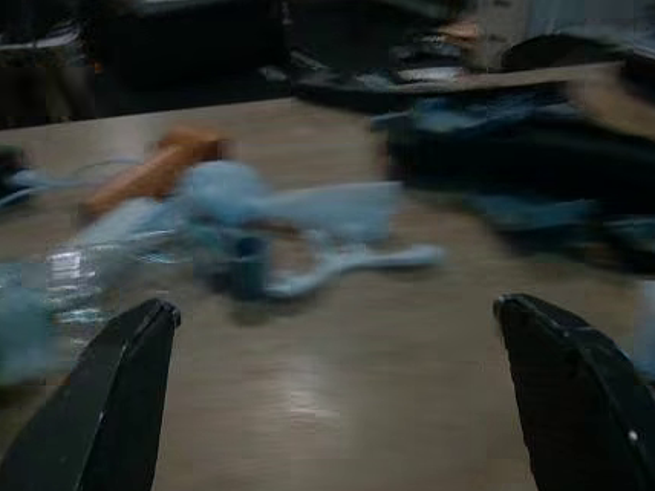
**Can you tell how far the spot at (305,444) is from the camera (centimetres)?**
27.7 cm

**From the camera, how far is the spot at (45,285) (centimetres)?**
31.8 cm

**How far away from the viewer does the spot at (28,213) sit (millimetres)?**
464 mm

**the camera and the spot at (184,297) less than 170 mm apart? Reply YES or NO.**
NO

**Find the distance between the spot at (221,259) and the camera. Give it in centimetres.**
36.0 cm

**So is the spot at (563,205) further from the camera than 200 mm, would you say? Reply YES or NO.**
YES

